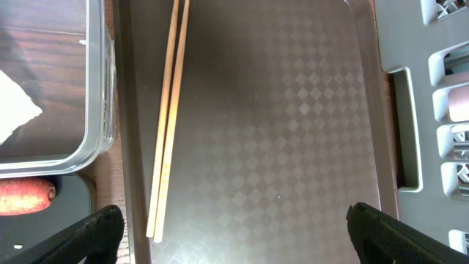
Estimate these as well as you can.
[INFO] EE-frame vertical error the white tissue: Up: 0.4cm
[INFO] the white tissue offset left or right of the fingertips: Left: 17.5cm
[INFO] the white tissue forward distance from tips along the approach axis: 10.9cm
